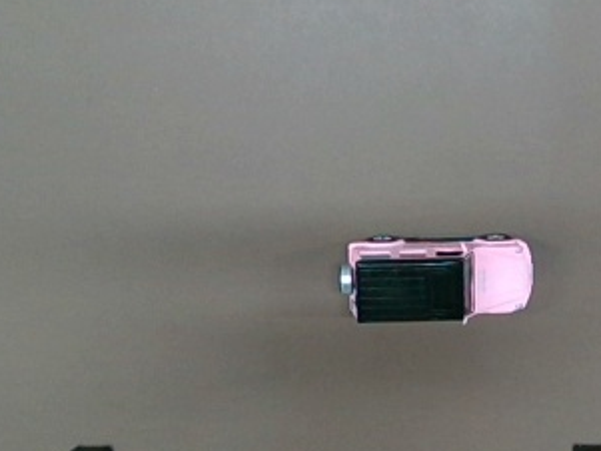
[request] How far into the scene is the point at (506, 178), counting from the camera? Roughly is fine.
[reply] 53 cm
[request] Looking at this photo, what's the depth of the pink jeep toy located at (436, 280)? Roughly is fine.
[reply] 50 cm
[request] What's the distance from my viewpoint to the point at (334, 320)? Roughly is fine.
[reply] 56 cm
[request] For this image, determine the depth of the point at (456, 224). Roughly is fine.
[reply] 54 cm
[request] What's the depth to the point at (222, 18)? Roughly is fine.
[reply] 53 cm
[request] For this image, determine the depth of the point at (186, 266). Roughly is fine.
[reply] 56 cm
